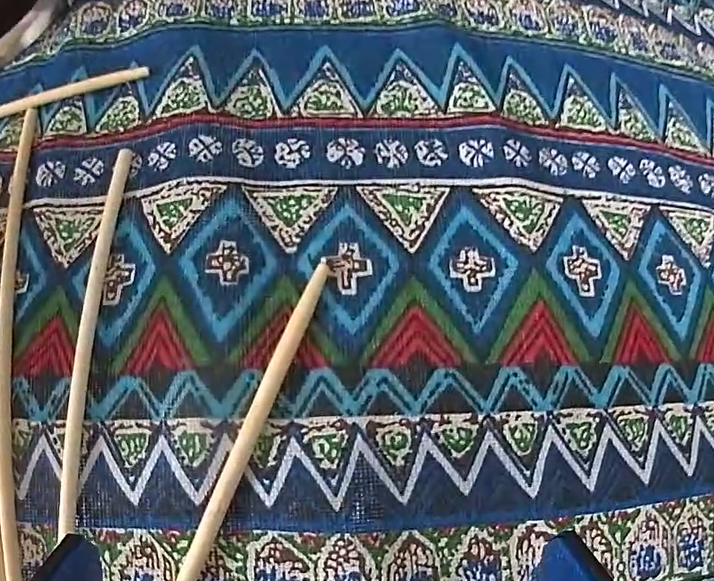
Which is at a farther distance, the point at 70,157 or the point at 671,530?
the point at 70,157

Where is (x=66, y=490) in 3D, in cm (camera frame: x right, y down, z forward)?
(-8.0, 5.3, 12.8)

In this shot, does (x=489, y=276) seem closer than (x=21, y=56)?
Yes

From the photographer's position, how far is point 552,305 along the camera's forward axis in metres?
0.158

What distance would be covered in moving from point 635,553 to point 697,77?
0.212 meters

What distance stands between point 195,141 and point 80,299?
6.4 centimetres

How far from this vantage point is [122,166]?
0.168 m

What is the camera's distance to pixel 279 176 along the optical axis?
172mm

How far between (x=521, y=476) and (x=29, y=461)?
5.60 inches

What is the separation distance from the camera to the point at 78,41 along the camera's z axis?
0.195 meters

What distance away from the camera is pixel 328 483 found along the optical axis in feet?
0.445

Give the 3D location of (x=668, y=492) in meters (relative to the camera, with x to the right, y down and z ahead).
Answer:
(0.097, 0.057, 0.138)

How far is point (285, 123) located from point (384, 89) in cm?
3.8

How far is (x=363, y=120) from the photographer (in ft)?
0.595

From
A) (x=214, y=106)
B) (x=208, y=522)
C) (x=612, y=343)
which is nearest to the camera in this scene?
(x=208, y=522)

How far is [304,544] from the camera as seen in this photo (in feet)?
0.428

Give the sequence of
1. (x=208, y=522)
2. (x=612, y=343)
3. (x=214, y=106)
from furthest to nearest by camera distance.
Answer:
(x=214, y=106) > (x=612, y=343) > (x=208, y=522)

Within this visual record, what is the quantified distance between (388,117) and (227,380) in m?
0.104

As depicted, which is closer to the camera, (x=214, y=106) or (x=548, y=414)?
(x=548, y=414)

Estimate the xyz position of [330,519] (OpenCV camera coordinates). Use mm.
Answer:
(-6, 59, 132)

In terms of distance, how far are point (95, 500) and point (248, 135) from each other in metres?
0.124

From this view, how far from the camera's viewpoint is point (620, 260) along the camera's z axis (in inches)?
6.61

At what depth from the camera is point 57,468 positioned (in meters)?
0.133
